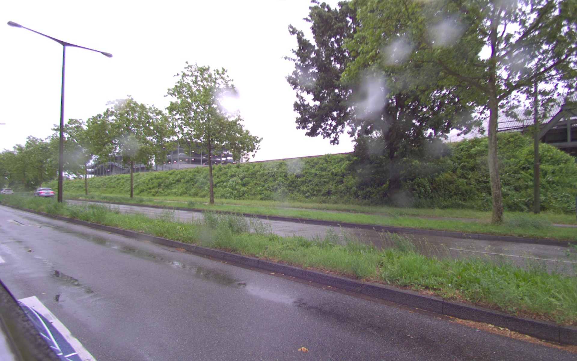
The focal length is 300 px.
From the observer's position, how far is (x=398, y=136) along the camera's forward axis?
24333 millimetres

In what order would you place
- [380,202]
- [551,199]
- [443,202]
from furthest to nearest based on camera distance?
1. [380,202]
2. [443,202]
3. [551,199]

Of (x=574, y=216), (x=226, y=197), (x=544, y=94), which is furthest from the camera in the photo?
(x=226, y=197)

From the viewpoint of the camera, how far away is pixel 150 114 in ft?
105

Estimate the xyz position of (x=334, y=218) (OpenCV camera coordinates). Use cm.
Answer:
(245, 182, 1444)

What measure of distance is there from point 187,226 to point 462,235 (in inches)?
360

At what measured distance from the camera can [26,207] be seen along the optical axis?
20.4 meters

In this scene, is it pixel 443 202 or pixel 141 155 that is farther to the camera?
pixel 141 155

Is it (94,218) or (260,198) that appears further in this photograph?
(260,198)

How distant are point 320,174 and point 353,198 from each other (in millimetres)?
7315

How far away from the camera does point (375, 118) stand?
18927 millimetres

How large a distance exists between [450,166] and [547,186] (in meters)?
5.71

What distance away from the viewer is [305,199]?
31.8m

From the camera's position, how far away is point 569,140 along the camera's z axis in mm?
25257

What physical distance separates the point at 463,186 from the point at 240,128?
17.2m

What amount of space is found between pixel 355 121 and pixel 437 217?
300 inches

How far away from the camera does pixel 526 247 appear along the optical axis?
30.6 feet

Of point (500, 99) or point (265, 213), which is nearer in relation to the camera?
point (500, 99)

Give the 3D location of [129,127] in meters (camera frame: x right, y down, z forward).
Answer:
(-16.28, -5.36, 31.69)

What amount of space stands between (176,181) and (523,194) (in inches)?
1961

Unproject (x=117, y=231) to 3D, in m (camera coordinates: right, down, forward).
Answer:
(-5.25, 1.60, 9.47)

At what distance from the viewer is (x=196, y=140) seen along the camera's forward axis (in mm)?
24014

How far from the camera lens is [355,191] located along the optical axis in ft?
91.8
